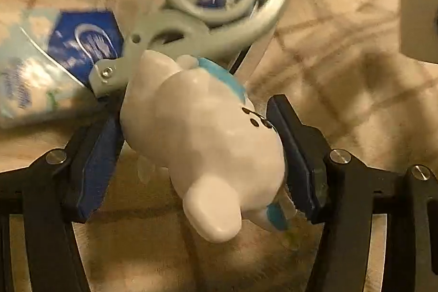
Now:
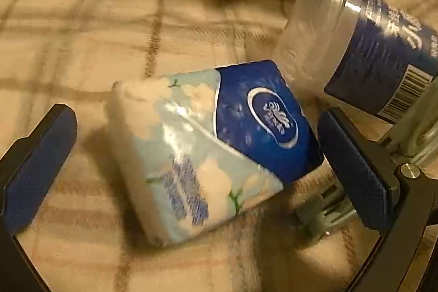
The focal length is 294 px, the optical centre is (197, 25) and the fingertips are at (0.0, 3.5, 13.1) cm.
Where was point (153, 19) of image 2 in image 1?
out of view
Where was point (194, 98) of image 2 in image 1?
[35, 25]
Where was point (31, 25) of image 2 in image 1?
out of view
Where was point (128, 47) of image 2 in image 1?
out of view
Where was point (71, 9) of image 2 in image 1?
out of view
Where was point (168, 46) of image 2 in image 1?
[43, 0]
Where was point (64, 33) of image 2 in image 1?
out of view
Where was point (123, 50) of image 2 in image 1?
[10, 1]
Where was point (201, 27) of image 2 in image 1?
out of view
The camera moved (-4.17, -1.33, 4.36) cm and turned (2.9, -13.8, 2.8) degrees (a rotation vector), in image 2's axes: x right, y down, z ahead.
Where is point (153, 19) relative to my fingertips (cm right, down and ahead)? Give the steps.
Same point in image 1: out of view, so can't triangulate
Estimated depth ≈ 16.1 cm
Right of the camera = (x - centre x) × depth / focal length = (153 - 197) × 16.1 / 294 = -2.4 cm
Down from the camera = (y - centre y) × depth / focal length = (19 - 25) × 16.1 / 294 = -0.3 cm
From the fingertips = (right, down, depth) - fingertips = (-2.4, -0.3, 16.1) - (0.0, 3.5, 13.1) = (-2.4, -3.8, 3.0) cm
If I closed now, would that point be between the fingertips? no
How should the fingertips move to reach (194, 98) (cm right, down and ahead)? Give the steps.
Same point in image 1: (35, 25)
Lens distortion: too large to triangulate
Estimated depth ≈ 9.1 cm
Right of the camera = (x - centre x) × depth / focal length = (194 - 197) × 9.1 / 294 = -0.1 cm
Down from the camera = (y - centre y) × depth / focal length = (98 - 25) × 9.1 / 294 = 2.3 cm
From the fingertips = (right, down, depth) - fingertips = (-0.1, 2.3, 9.1) - (0.0, 3.5, 13.1) = (-0.1, -1.2, -4.0) cm
If I closed now, would that point be between the fingertips? no
